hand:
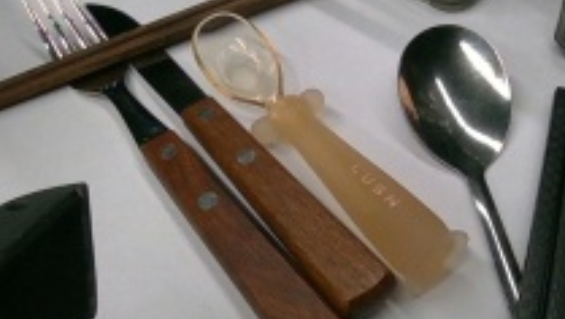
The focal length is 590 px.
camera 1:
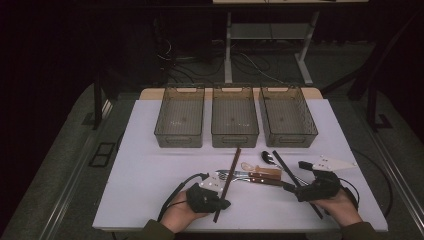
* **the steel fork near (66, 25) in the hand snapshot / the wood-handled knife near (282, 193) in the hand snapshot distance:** 15.5 cm
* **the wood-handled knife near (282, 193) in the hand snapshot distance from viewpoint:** 16.8 cm
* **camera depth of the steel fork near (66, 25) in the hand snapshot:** 26.8 cm
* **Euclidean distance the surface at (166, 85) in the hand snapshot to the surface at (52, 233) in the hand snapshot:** 14.7 cm
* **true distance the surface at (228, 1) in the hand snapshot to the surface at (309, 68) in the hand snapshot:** 5.2 cm
